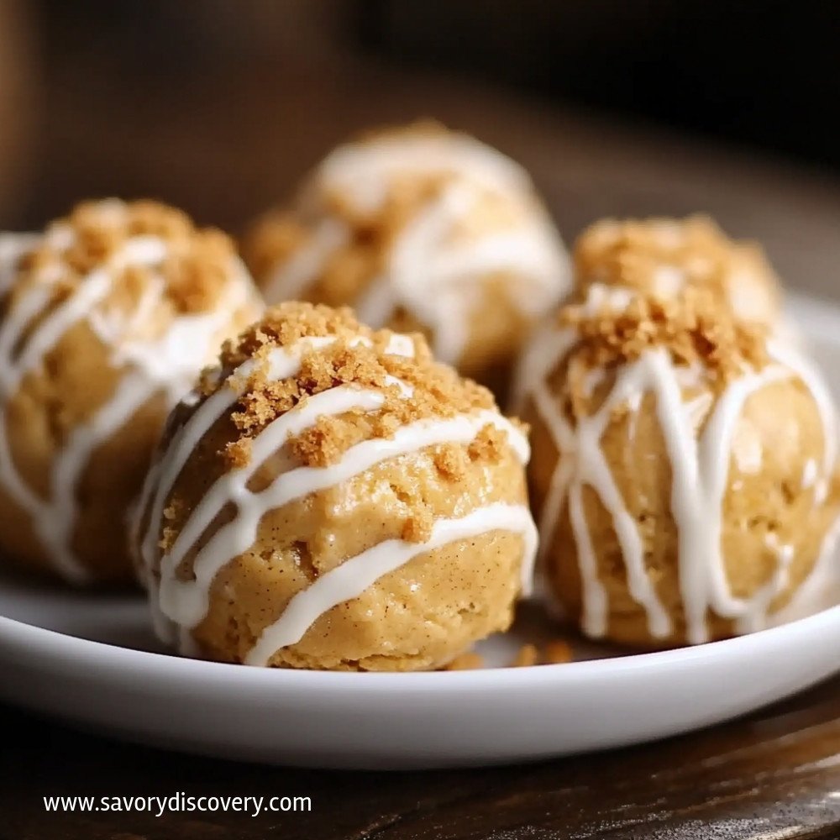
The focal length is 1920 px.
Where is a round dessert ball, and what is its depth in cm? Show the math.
Position in the image: (335, 505)
Edges: (140, 505), (527, 501)
Size in the image = sqrt((527 - 140)**2 + (505 - 501)**2) = 387 px
Physical size ~ 4.0 cm
Distance from the camera = focal length * physical size / size in the image = 1920 * 4.0 / 387 = 19.8 cm
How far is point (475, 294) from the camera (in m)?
0.261
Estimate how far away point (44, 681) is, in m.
0.192
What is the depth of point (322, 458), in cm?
19.4
